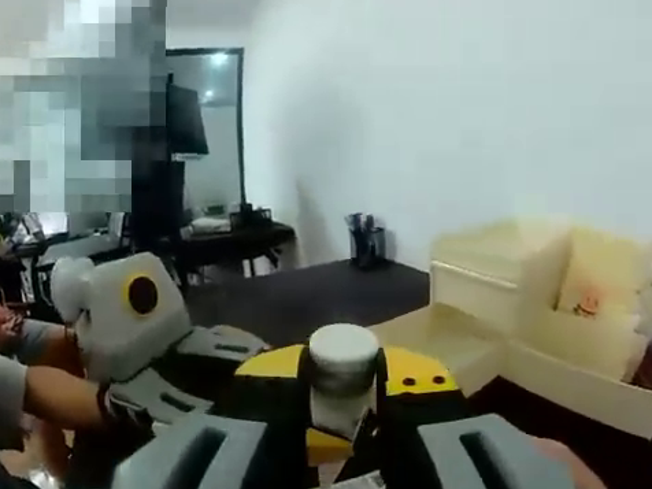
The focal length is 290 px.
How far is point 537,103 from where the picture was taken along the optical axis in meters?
0.331

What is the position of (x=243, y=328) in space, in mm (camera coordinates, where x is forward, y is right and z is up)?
(460, -139, -141)

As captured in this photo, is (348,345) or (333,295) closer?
(348,345)

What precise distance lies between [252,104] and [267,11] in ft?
2.406

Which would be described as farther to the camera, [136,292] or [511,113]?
[511,113]

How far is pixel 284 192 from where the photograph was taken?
1.529 metres

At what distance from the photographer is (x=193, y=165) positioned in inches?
91.23

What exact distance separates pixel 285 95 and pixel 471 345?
141.7 cm

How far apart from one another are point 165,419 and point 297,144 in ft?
4.176

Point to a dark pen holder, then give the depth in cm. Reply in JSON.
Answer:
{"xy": [365, 240], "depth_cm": 74.2}

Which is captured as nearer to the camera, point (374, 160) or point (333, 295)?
point (333, 295)

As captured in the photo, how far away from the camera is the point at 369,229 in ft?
2.422

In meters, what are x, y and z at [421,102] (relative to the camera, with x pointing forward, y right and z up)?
(0.568, 0.211, 0.317)

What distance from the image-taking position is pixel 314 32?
37.57 inches

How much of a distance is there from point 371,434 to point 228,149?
100.34 inches

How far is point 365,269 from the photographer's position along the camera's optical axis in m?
0.738

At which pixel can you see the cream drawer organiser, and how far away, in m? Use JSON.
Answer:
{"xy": [556, 284], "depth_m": 0.282}

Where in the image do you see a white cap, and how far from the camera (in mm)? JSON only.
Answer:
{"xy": [344, 369], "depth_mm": 102}

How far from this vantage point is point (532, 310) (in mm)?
259

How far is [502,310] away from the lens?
26.2cm
